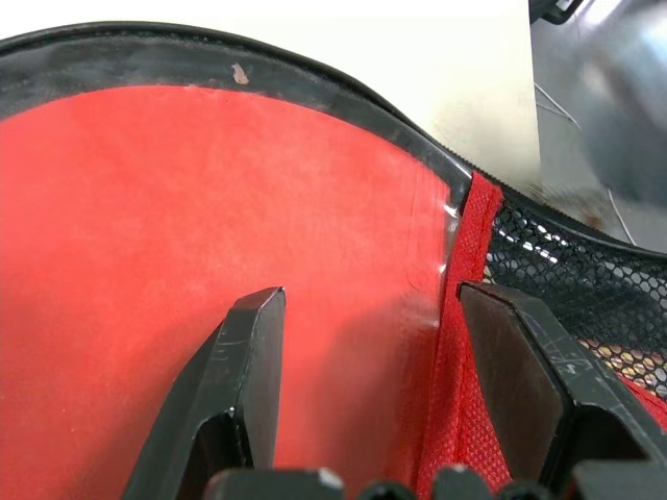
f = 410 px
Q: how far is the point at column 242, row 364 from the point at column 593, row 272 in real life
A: About 123 millimetres, straight-line.
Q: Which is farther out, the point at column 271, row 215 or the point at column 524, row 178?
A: I think the point at column 524, row 178.
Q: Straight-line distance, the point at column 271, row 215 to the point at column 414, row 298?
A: It comes to 50 millimetres.
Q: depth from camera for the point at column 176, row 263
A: Depth: 110 millimetres.
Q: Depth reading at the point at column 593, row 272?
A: About 136 millimetres.
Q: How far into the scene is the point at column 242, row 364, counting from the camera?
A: Roughly 68 millimetres.
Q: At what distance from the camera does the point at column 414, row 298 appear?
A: Somewhere near 125 millimetres.
